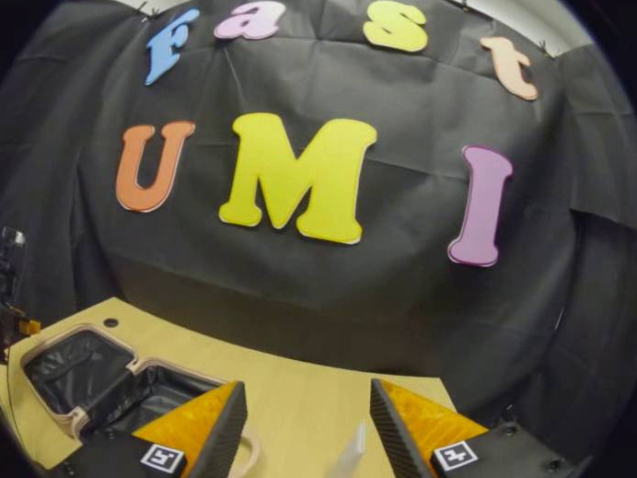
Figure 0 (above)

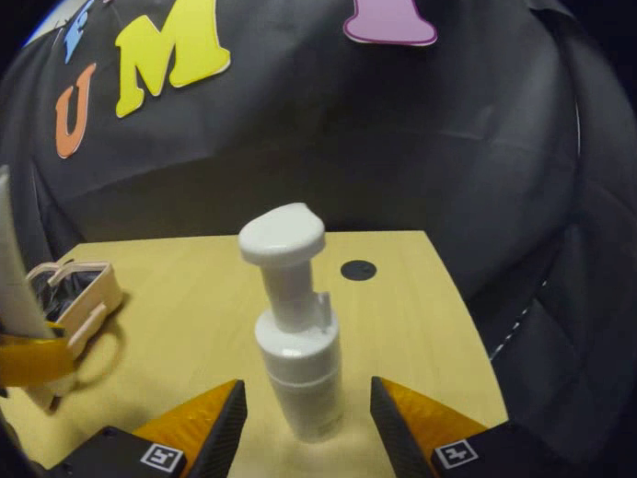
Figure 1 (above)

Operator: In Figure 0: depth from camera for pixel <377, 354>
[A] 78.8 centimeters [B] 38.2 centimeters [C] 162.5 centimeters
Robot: [A] 78.8 centimeters
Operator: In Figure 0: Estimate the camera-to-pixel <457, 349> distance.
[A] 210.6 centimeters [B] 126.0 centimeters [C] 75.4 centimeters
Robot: [C] 75.4 centimeters
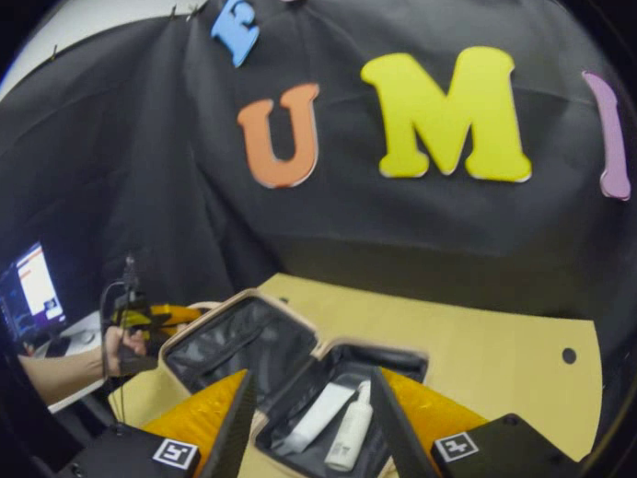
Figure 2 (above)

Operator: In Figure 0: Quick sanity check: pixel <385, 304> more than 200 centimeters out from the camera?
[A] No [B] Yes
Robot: [A] No
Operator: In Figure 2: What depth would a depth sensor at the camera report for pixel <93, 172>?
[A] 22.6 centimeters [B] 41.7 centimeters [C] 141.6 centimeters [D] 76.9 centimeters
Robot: [D] 76.9 centimeters
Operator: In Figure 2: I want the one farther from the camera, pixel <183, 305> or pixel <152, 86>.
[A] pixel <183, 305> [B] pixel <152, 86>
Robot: [A] pixel <183, 305>
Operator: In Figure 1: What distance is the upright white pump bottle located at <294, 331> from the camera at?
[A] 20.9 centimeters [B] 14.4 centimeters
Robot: [B] 14.4 centimeters
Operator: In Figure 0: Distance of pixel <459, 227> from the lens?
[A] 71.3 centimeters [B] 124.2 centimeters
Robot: [A] 71.3 centimeters
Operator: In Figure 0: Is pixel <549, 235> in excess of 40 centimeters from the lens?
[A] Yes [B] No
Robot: [A] Yes
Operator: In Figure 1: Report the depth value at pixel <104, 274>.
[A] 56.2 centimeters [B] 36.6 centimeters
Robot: [B] 36.6 centimeters
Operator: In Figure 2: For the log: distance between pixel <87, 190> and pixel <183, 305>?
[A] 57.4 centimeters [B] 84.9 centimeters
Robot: [A] 57.4 centimeters
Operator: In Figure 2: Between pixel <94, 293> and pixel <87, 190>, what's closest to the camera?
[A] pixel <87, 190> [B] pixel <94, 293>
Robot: [A] pixel <87, 190>
